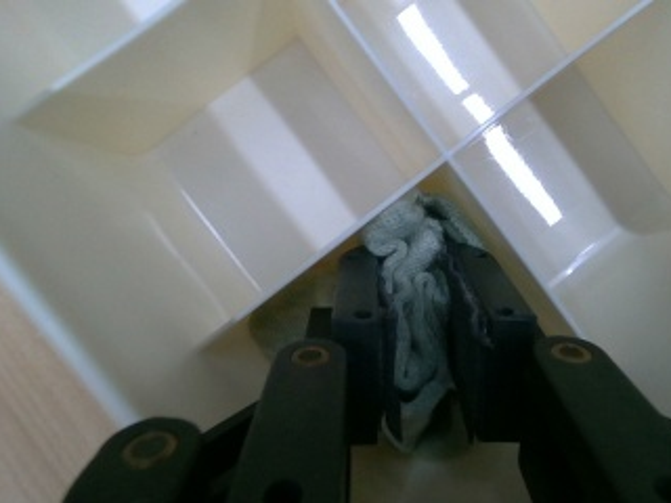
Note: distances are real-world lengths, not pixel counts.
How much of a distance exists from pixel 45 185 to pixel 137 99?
0.034 m

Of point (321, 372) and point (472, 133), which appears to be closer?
point (321, 372)

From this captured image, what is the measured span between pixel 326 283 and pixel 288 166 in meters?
0.037

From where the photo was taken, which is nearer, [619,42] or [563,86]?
[619,42]

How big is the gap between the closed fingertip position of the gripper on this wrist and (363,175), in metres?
0.040

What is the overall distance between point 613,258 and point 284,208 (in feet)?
0.334

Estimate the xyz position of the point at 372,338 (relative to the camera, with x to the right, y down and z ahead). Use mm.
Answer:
(6, 14, 72)

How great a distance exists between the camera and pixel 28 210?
78 mm

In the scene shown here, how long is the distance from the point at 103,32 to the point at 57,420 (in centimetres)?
11.8

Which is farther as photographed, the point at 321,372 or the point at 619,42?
the point at 619,42

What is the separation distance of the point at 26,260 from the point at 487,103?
0.396 feet

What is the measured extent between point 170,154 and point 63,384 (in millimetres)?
78

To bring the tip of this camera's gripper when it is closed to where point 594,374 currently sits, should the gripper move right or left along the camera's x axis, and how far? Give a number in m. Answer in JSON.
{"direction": "right", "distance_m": 0.017}

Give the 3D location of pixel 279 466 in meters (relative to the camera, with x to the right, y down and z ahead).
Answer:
(-0.006, 0.023, 0.049)

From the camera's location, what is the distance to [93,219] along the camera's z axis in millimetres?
96

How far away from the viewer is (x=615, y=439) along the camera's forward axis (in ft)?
0.158

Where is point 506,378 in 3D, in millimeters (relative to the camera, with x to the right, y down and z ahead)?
(27, 20, 71)

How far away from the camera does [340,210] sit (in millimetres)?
138

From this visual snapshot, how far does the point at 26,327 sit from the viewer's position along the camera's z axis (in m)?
0.147

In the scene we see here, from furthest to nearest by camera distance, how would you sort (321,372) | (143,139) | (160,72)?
(143,139) → (160,72) → (321,372)

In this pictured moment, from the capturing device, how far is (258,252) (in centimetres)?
13.9

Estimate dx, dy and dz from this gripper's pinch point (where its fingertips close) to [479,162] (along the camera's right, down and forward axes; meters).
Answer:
(0.026, -0.034, 0.024)

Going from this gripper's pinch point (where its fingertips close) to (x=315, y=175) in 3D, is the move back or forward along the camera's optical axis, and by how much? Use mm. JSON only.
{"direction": "forward", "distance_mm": 27}

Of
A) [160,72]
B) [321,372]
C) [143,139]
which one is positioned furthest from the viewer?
[143,139]

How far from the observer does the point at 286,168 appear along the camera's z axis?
0.138 m

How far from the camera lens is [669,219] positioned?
128mm

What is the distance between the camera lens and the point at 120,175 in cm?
12.5
